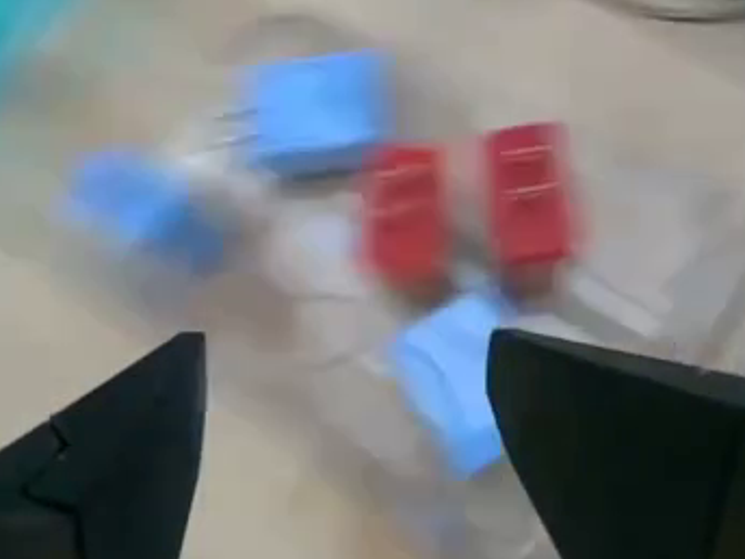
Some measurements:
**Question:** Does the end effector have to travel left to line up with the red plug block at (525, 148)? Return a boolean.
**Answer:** False

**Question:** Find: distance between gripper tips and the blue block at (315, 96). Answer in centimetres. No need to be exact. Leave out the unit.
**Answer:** 20

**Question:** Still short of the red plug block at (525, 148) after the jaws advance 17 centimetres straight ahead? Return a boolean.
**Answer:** False

